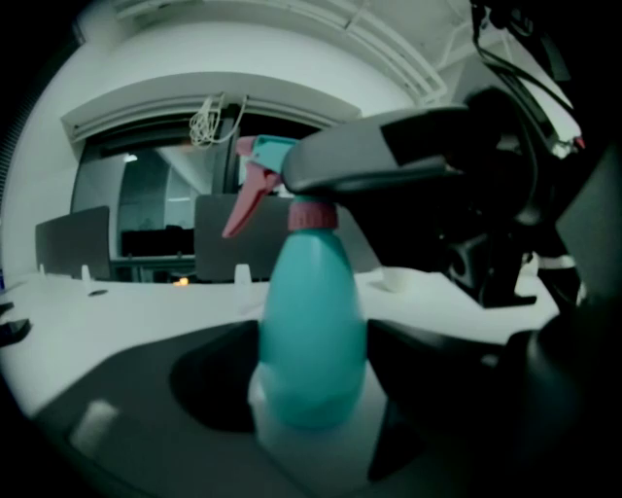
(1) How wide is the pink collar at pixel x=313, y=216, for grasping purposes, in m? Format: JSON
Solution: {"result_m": 0.016}
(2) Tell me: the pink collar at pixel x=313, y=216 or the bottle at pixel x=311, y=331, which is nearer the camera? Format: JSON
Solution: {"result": "bottle"}
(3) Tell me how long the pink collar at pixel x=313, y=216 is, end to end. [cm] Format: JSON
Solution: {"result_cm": 2.9}
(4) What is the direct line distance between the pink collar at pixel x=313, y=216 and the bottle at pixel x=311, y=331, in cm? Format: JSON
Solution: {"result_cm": 5.7}
